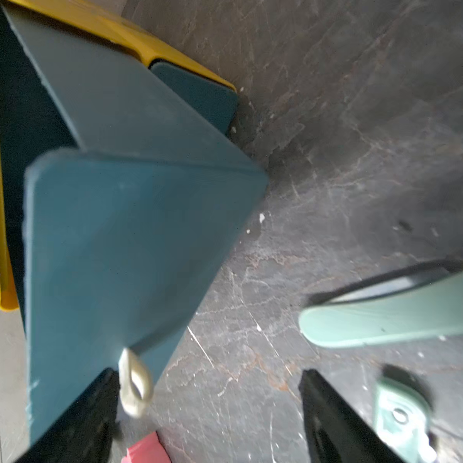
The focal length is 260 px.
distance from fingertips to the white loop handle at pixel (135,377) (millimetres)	35
